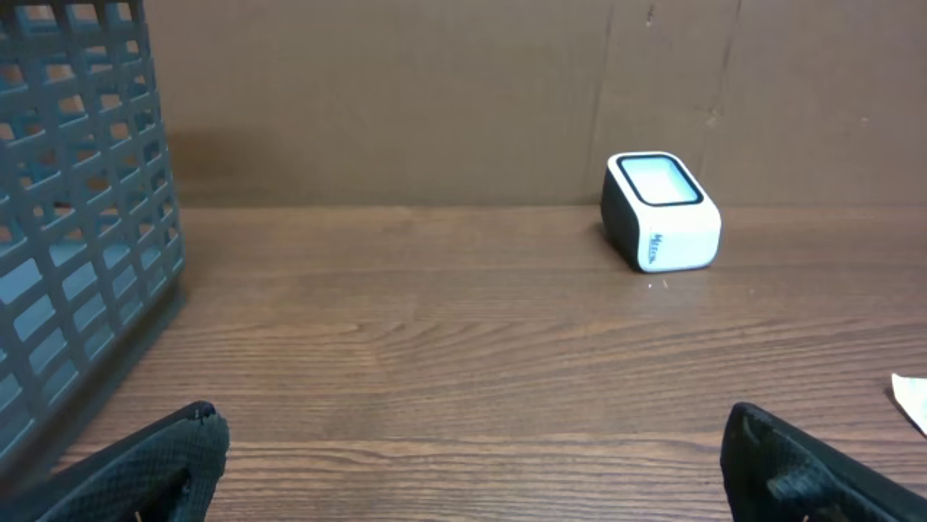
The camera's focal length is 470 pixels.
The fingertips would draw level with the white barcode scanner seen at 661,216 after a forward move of 36.0 cm.
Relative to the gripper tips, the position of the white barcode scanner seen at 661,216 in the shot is higher.
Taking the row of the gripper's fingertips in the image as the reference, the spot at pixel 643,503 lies below it.
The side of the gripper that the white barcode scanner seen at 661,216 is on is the right.
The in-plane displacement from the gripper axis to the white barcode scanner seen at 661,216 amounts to 19.0 cm right and 9.0 cm down.
